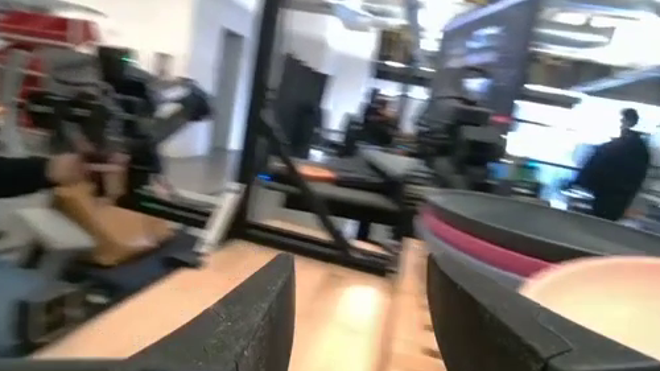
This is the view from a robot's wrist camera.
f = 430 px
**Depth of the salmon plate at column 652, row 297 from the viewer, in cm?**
About 20.3 cm from the camera.

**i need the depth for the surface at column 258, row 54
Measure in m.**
About 0.769 m from the camera.

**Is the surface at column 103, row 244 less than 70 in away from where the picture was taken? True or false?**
True

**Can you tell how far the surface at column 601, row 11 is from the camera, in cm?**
447.8 cm or so.

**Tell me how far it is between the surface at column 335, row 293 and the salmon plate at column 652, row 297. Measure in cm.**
I'd say 49.0 cm.

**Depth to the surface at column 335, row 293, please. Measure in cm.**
The surface at column 335, row 293 sits about 65.6 cm away.

